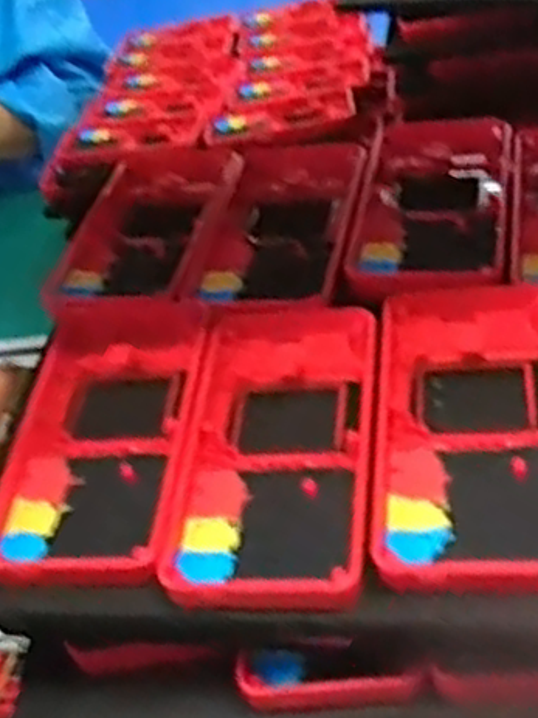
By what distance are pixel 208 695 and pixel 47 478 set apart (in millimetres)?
94

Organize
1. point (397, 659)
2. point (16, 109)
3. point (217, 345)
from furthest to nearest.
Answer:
point (16, 109) → point (217, 345) → point (397, 659)

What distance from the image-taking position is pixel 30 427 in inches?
15.02

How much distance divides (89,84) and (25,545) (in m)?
0.941

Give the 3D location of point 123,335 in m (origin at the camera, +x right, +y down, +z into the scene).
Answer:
(-0.057, -0.009, 0.410)

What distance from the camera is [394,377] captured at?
14.80 inches

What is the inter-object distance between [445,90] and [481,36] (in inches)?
2.01

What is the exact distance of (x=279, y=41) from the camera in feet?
3.535

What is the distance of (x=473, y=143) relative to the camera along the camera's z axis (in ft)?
1.630

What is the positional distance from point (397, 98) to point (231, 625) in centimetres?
59.4

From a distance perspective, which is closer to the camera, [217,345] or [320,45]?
[217,345]

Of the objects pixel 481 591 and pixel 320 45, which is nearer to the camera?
pixel 481 591

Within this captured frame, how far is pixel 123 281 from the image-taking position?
0.472 metres

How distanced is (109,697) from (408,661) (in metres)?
0.109

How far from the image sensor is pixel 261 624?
1.087 ft

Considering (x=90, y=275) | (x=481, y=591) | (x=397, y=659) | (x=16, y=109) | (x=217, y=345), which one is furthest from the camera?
(x=16, y=109)

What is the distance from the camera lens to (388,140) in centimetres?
49.9

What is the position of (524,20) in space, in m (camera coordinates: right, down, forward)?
(0.189, -0.250, 0.775)

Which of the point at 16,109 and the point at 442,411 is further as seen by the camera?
the point at 16,109

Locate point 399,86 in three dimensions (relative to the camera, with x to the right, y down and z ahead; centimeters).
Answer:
(10.4, -21.7, 83.3)

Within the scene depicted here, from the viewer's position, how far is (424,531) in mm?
322

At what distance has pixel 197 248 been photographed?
0.462m

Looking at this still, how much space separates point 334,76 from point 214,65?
16.6cm
